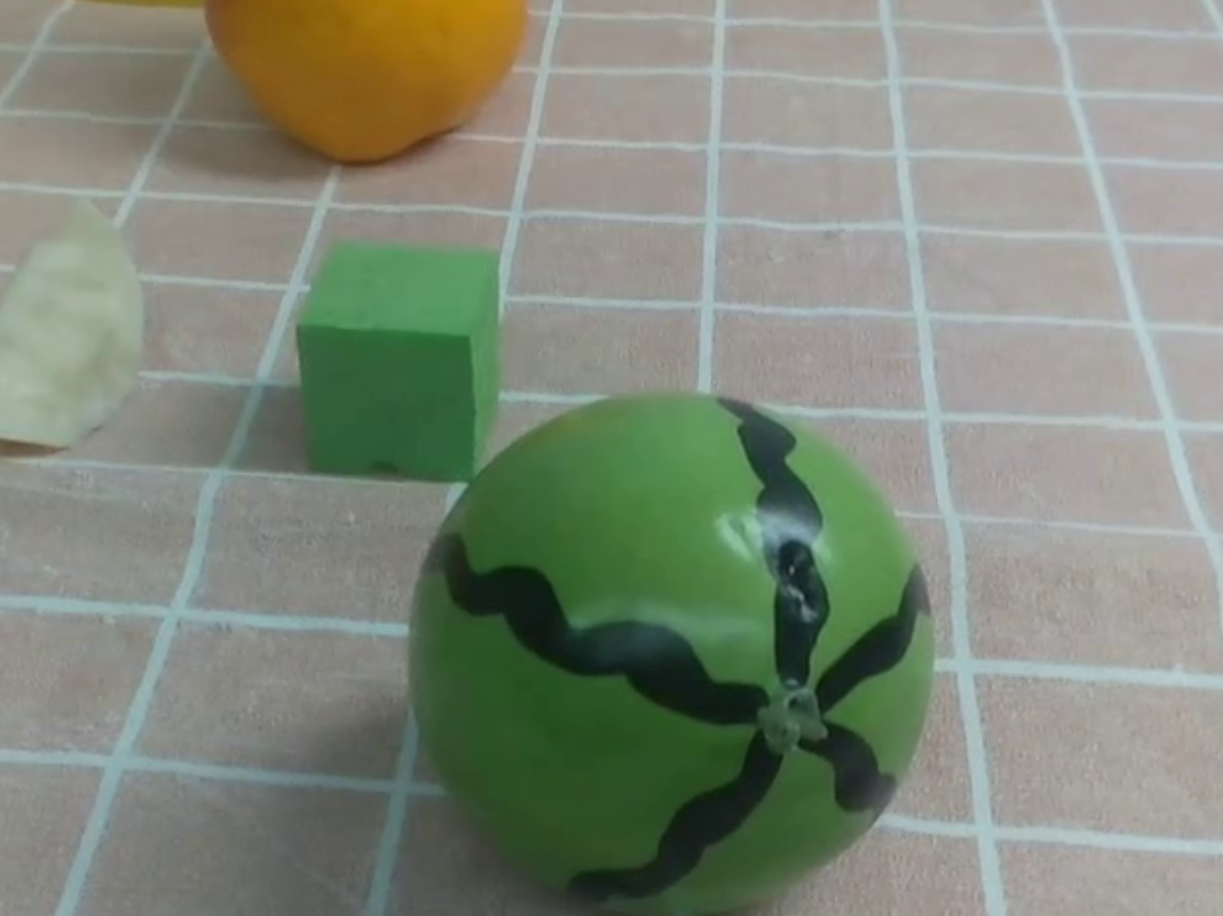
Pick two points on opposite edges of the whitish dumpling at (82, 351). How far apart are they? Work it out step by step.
Physical size ≈ 3.3 cm
Edges: (0, 301), (134, 383)
Apparent size = √((134 - 0)² + (383 - 301)²) = 157 px
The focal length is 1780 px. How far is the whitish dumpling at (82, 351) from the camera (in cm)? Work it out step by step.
Depth = focal length × physical size / apparent size = 1780 × 3.3 / 157 = 37.4 cm
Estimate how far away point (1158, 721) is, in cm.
30.8
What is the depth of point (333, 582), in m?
0.34
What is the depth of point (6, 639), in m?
0.33
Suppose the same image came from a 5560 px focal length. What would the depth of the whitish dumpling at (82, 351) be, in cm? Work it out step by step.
Depth = focal length × physical size / apparent size = 5560 × 3.3 / 157 = 116.9 cm
